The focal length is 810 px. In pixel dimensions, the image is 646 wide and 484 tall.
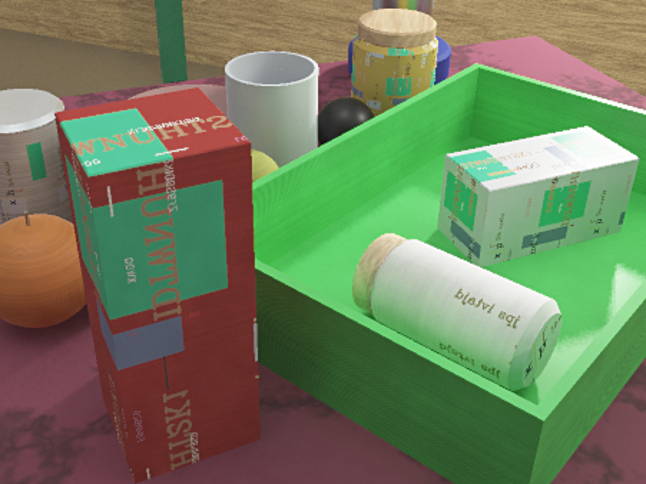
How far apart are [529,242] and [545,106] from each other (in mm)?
173

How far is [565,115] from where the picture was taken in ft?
2.38

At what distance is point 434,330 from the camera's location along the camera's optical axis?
50.0 centimetres

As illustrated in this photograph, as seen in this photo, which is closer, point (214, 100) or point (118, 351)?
point (118, 351)

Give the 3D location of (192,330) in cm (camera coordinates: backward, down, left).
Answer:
(-40.4, 4.4, 6.5)

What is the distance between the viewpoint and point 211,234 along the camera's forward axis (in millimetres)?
379

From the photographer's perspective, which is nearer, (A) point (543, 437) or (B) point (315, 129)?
(A) point (543, 437)

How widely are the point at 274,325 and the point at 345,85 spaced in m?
0.48

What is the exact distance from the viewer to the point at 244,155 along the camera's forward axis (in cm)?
36.5

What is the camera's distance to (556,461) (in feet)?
1.45

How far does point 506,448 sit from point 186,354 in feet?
0.55

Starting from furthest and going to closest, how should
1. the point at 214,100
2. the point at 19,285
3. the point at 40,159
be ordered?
1. the point at 214,100
2. the point at 40,159
3. the point at 19,285

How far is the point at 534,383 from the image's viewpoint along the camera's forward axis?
511 mm

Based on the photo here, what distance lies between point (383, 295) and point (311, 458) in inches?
4.53

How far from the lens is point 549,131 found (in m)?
0.74

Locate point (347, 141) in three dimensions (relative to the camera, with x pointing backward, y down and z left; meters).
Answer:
(-0.632, -0.079, -0.019)

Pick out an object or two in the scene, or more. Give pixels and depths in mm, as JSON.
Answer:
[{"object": "mug", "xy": [274, 108], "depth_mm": 658}, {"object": "jar", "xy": [459, 310], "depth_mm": 490}, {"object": "box", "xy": [534, 195], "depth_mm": 596}]

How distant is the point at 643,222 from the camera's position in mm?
672
